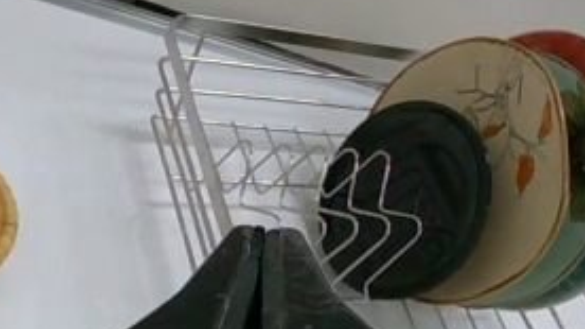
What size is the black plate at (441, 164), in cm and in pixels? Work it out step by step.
True size ≈ 14.3 cm
Edge pixels: (405, 102), (405, 296)
Size in pixels = 296 − 102 = 194 px
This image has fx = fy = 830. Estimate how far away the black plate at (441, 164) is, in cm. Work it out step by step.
Distance = focal length × true size ÷ size in pixels = 830 × 14.3 ÷ 194 = 61.2 cm
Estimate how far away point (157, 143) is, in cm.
65.1
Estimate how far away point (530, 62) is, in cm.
57.5
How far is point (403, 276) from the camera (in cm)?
58.0
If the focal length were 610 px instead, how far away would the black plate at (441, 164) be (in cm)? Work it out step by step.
Distance = focal length × true size ÷ size in pixels = 610 × 14.3 ÷ 194 = 45.0 cm
